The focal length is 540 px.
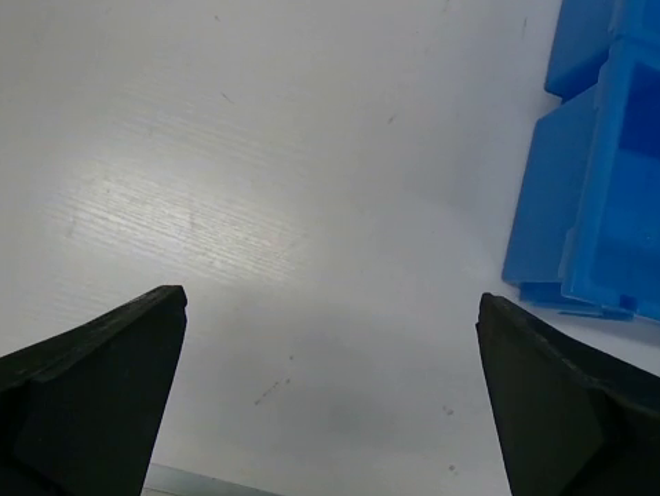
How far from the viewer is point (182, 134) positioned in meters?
0.37

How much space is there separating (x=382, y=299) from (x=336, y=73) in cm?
16.4

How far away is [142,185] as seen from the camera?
362mm

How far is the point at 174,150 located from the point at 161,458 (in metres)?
0.20

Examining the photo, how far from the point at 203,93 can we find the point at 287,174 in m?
0.08

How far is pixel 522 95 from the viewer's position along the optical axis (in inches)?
16.04

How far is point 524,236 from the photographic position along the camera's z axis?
37.3 centimetres

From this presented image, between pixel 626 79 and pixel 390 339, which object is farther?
pixel 390 339

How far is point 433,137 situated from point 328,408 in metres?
0.21

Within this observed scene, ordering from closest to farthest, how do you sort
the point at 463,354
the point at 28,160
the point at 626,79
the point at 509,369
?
the point at 509,369 < the point at 626,79 < the point at 28,160 < the point at 463,354

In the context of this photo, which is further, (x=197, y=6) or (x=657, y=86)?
(x=197, y=6)

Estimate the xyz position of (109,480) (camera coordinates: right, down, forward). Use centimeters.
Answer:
(-4.3, 4.6, 10.7)

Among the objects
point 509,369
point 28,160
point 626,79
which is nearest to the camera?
point 509,369

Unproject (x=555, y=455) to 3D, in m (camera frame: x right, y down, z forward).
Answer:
(0.039, 0.036, 0.092)

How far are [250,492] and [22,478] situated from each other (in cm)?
31.0

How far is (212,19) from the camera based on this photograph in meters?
0.38

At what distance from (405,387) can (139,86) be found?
275 millimetres

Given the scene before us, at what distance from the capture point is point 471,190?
1.300 feet

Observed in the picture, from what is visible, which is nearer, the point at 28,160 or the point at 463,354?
the point at 28,160

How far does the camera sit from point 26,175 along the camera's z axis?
1.155 ft

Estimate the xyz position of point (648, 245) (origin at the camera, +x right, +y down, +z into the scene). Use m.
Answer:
(0.250, -0.002, 0.413)

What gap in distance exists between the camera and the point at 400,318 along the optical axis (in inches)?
15.04

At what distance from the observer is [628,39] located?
0.30m
